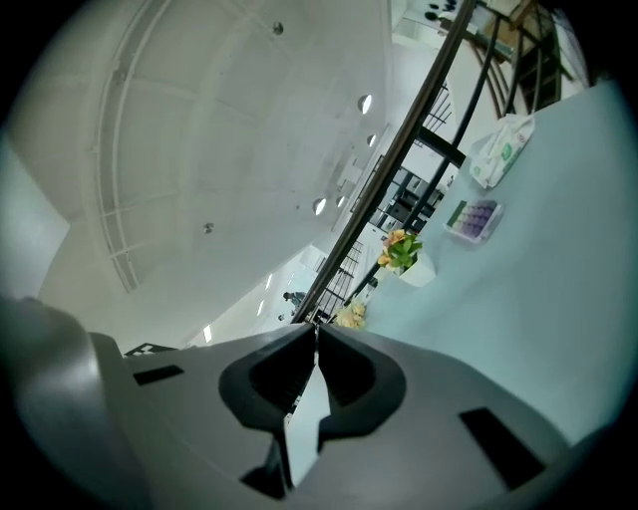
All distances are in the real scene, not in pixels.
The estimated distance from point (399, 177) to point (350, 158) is 228 cm.
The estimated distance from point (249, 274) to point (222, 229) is 148 cm.
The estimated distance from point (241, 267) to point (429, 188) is 384 cm.
